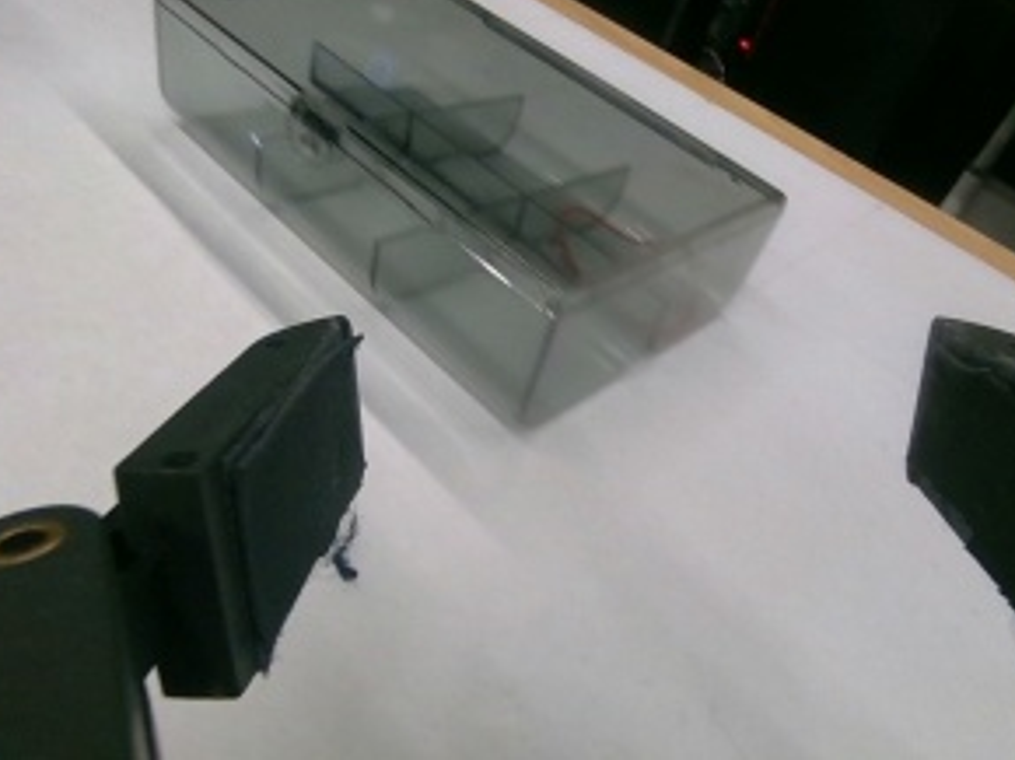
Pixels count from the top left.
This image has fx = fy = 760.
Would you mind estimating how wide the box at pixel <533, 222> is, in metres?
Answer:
It's about 0.196 metres across.
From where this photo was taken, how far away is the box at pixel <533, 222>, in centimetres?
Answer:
Its depth is about 26.4 centimetres.
